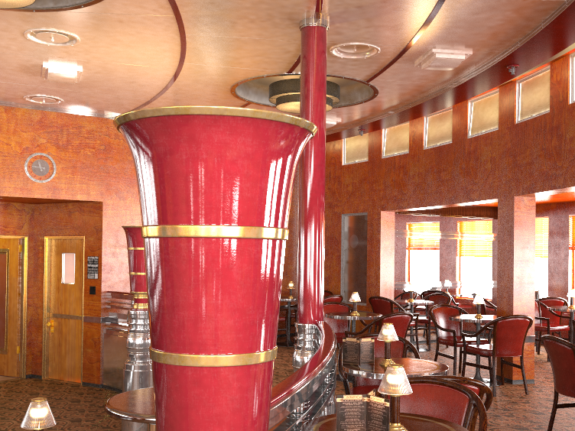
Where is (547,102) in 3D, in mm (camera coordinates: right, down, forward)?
(2640, -1153, 6883)

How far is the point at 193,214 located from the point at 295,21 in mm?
4456

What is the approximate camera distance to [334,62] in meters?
6.47

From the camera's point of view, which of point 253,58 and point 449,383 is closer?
point 449,383

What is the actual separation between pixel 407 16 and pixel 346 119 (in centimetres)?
394

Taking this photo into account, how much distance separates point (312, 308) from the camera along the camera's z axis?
5167mm

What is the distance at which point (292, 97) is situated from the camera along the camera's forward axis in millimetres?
7403

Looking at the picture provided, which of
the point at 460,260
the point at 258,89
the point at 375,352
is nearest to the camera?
the point at 375,352

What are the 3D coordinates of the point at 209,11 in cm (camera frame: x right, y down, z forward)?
(-59, -153, 521)

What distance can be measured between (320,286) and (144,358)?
1.99m

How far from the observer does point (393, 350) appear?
15.9 feet

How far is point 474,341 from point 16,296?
6.30m

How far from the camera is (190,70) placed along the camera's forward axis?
22.5 feet

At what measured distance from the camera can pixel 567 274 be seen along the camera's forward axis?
33.8 ft

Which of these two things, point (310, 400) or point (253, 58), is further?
point (253, 58)

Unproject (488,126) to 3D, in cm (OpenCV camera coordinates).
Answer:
(236, -105, 797)

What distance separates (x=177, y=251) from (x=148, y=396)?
287 centimetres

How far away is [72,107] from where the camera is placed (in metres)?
8.70

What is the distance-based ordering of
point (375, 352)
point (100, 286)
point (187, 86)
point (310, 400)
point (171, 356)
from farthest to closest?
1. point (100, 286)
2. point (187, 86)
3. point (375, 352)
4. point (310, 400)
5. point (171, 356)

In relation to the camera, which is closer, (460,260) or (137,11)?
(137,11)

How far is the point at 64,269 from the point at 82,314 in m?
0.77

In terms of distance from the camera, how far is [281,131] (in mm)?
1210

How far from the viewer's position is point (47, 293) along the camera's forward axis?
9537mm
